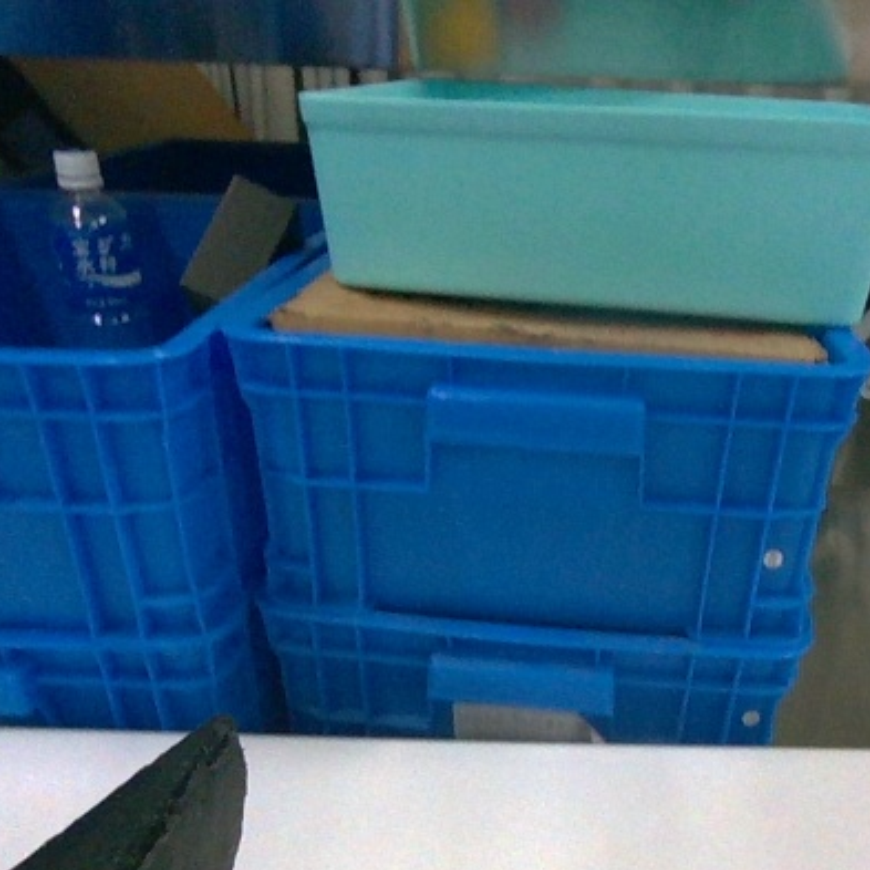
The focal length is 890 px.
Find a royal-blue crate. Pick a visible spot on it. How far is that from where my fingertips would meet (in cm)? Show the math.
Where the fingertips would meet: pixel (610, 753), depth ≈ 10.1 cm
Royal-blue crate: pixel (499, 485), depth ≈ 44.7 cm
Ahead = object depth - fingertip depth = 44.7 - 10.1 = 34.6 cm
Right of the fingertips ≈ -2.6 cm
Down from the fingertips ≈ -5.7 cm
Distance = √(ahead² + right² + down²) = √(34.6² + (-2.6)² + (-5.7)²) = 35.2 cm
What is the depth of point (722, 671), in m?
0.492
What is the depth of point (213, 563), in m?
0.458
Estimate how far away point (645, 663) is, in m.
0.492
